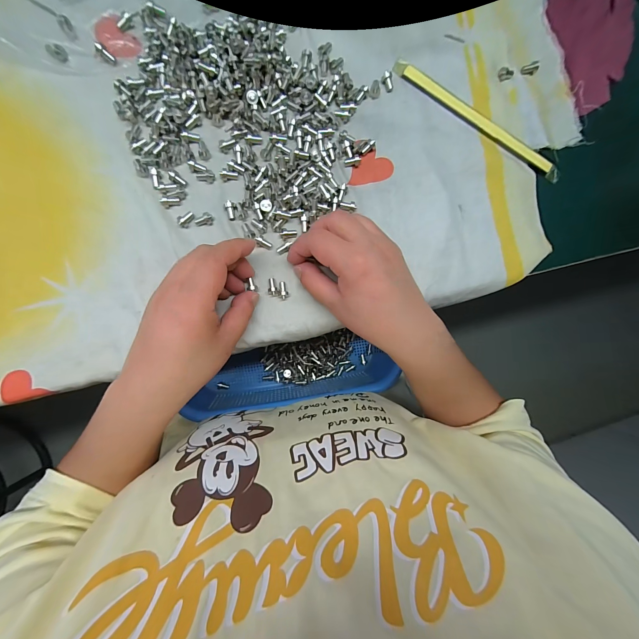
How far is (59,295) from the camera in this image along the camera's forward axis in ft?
0.791

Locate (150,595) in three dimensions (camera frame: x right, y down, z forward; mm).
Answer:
(-90, 147, 152)

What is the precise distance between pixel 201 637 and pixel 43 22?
445mm

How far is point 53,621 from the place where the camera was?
0.144m

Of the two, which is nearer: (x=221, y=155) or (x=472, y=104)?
(x=221, y=155)

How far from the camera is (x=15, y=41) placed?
0.227m

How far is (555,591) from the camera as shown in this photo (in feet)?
0.505

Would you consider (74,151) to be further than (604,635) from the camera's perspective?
Yes

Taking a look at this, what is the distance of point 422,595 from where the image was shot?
6.17 inches

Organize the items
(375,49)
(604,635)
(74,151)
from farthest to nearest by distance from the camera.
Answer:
(375,49), (74,151), (604,635)

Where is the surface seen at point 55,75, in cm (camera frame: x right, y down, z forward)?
(-22.1, -20.4, 23.8)

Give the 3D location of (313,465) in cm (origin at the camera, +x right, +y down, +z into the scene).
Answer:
(-0.5, 10.8, 21.3)

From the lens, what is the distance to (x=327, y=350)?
40.2 cm

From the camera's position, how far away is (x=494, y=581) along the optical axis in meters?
0.159

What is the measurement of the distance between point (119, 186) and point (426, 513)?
346 mm

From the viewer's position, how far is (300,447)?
0.225 metres

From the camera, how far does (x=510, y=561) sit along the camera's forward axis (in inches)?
6.48

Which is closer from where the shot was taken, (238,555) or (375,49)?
(238,555)

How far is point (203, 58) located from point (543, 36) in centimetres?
34.3

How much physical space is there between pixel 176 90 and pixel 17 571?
1.204 feet

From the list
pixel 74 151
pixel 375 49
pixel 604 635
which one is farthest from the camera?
pixel 375 49

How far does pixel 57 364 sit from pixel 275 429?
0.189m

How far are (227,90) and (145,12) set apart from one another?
0.097m
